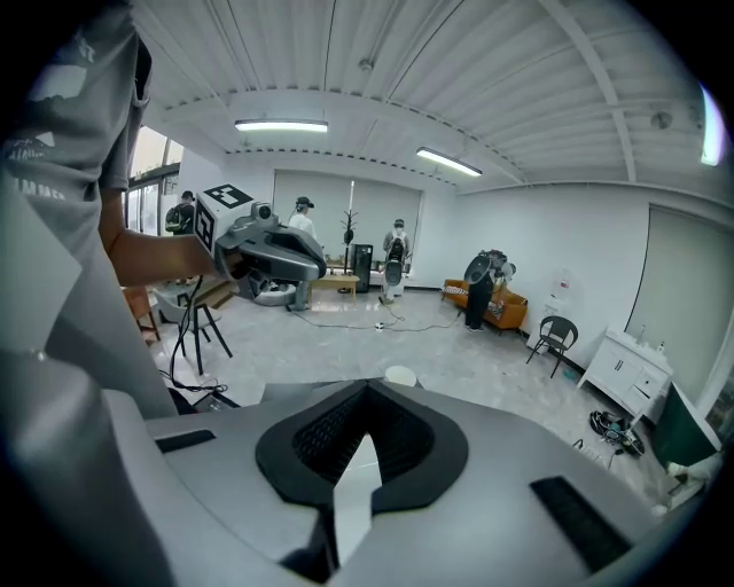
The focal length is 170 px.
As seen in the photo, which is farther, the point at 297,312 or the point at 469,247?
the point at 469,247

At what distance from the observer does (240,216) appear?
0.586ft

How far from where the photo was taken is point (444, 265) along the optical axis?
14.565 feet

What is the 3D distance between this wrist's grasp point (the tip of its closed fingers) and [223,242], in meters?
0.214

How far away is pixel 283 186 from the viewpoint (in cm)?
315.6

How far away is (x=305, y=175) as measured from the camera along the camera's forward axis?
3.191 meters

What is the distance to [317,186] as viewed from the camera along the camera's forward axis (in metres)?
3.320

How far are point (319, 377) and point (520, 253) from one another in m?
3.707

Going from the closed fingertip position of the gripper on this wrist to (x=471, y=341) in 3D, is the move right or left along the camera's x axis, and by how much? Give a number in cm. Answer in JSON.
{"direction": "right", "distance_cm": 146.7}

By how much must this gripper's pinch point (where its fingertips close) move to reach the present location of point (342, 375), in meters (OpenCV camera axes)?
(-0.236, 0.653, 1.353)

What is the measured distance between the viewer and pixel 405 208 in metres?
3.881

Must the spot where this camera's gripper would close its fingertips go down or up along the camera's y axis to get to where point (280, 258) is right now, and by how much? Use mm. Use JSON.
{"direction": "up", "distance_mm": 96}

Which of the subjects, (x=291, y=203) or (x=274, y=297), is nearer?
(x=274, y=297)

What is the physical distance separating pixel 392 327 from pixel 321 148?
3523 millimetres

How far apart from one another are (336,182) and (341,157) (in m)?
0.553

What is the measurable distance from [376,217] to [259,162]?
2850 mm

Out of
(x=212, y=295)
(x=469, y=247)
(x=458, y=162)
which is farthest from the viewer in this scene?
(x=469, y=247)

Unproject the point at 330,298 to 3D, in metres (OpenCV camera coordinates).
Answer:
(-0.714, 0.045, 3.149)

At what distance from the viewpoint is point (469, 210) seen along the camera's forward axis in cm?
363.8

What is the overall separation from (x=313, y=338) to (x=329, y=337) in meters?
0.188

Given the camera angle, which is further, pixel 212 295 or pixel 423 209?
pixel 423 209

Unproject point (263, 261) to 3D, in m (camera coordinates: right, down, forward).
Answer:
(-0.127, -0.041, 0.186)

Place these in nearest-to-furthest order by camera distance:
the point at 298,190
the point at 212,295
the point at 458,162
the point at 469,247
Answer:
1. the point at 458,162
2. the point at 212,295
3. the point at 298,190
4. the point at 469,247

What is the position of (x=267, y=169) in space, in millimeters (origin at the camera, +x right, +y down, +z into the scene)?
(-2130, -2664, 2847)

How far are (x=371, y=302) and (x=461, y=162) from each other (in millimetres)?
2767

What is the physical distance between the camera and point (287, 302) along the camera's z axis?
2645mm

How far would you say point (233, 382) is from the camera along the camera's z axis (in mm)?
1127
